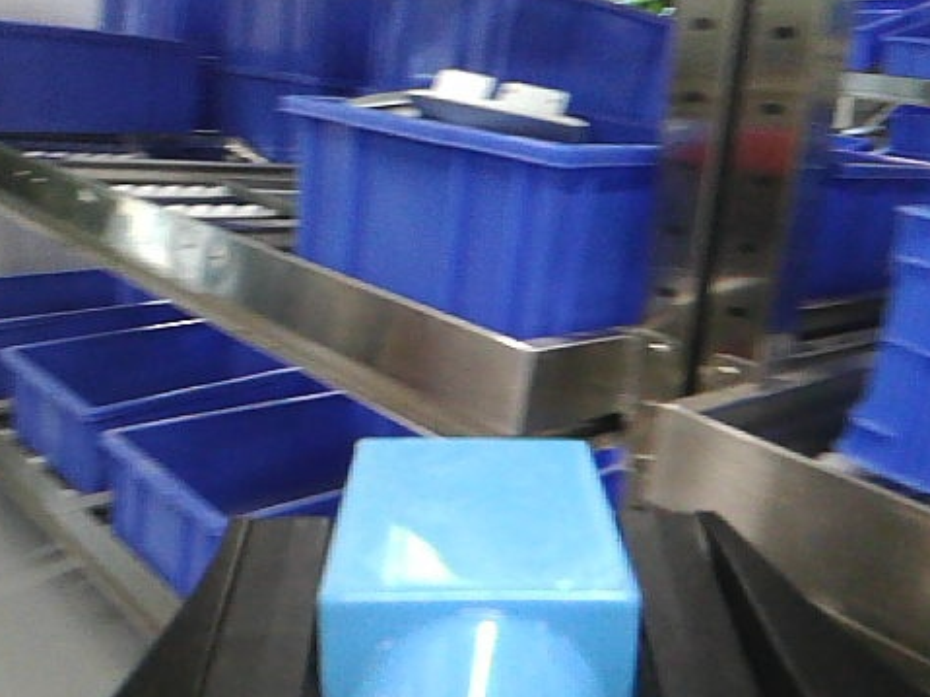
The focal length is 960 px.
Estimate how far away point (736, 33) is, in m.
0.697
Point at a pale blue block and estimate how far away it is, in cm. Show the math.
Position in the image: (480, 610)
Edge pixels: (319, 630), (639, 630)
Size in pixels = 639 - 319 = 320 px
Real size: about 3.1 cm
Distance = focal length * real size / size in pixels = 960 * 3.1 / 320 = 9.3 cm
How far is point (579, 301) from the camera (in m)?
0.763
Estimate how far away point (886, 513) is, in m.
0.539
